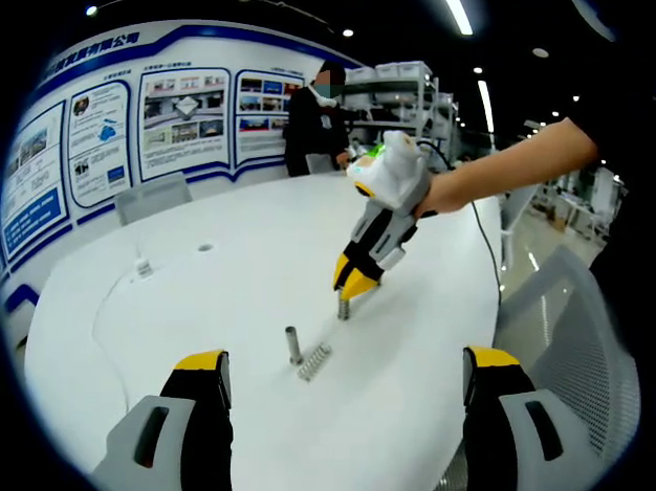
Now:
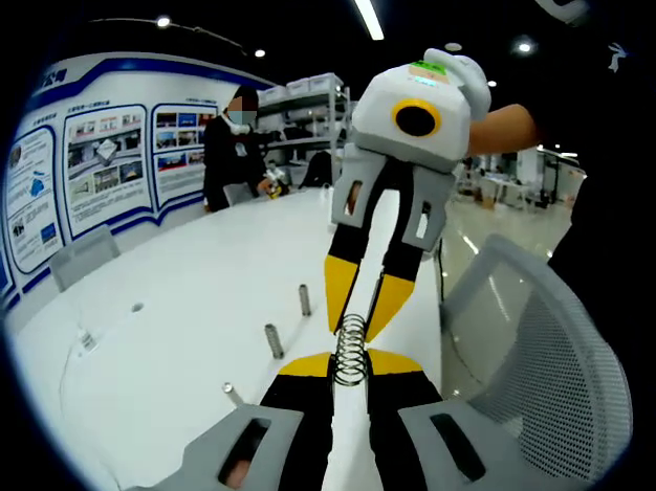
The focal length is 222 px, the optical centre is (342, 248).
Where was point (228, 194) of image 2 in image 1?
[310, 162]
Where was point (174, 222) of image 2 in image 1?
[250, 180]
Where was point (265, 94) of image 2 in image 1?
[353, 73]
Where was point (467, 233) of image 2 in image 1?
[533, 250]
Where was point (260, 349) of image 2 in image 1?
[325, 305]
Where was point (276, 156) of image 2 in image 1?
[360, 134]
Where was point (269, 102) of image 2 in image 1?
[357, 81]
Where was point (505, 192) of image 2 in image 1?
[577, 216]
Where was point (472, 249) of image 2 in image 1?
[533, 266]
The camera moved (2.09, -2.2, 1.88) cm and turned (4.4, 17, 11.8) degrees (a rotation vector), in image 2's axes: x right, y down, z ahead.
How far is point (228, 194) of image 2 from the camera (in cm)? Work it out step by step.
Same point in image 1: (310, 162)
Lens distortion: too large to triangulate
Depth ~ 133.2 cm
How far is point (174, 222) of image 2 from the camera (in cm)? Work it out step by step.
Same point in image 1: (250, 180)
Lens distortion: too large to triangulate
Depth ~ 187.5 cm
